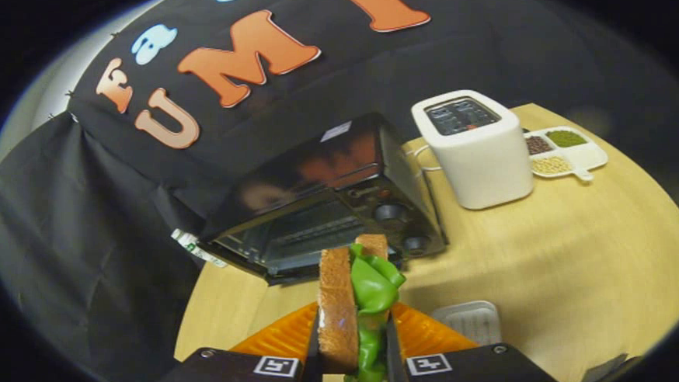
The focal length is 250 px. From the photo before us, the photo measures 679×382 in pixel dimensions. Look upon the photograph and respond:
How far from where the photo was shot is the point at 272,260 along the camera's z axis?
1.498 feet

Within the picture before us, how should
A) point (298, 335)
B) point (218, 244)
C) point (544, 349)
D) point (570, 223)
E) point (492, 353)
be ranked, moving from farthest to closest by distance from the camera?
point (218, 244)
point (570, 223)
point (544, 349)
point (298, 335)
point (492, 353)

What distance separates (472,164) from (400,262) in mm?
168

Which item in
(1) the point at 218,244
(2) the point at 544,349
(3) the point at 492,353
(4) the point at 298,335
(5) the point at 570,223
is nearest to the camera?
(3) the point at 492,353

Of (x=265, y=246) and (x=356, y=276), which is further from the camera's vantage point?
(x=265, y=246)

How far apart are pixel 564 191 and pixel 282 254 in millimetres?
494

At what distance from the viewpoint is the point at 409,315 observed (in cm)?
10.7

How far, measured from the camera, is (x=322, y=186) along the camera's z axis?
0.818 feet

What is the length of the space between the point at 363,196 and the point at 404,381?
0.182 m

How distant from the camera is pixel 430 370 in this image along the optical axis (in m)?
0.056

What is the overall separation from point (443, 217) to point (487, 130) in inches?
6.50

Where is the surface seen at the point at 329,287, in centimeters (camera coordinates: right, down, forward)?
(-0.5, 5.3, 11.3)

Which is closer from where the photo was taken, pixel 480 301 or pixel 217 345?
pixel 480 301

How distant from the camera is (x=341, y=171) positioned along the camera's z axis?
254 mm

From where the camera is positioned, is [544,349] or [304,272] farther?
[304,272]

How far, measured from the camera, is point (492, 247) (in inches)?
10.54

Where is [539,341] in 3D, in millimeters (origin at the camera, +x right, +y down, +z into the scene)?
(201, 167, 149)

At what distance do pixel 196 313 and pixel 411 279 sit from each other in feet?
2.050

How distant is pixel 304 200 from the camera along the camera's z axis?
257 mm

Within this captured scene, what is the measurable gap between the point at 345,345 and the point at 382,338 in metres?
0.019

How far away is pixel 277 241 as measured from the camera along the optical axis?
496 millimetres

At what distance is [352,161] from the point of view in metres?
0.259

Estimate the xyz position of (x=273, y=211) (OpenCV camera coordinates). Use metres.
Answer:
(-0.075, 0.025, 0.279)
